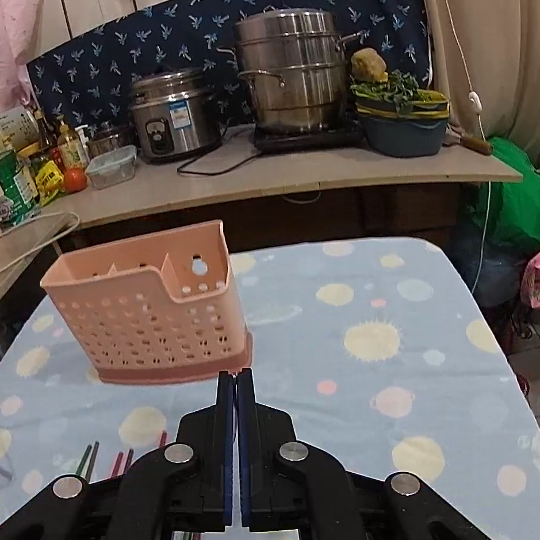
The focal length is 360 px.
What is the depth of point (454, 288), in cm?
40.2
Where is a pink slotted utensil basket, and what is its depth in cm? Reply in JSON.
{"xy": [147, 322], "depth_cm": 33.5}
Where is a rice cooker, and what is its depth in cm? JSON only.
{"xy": [173, 118], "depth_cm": 88.9}
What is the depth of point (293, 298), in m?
0.453
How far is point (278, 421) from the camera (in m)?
0.092
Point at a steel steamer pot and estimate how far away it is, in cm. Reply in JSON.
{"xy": [294, 75], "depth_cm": 72.2}
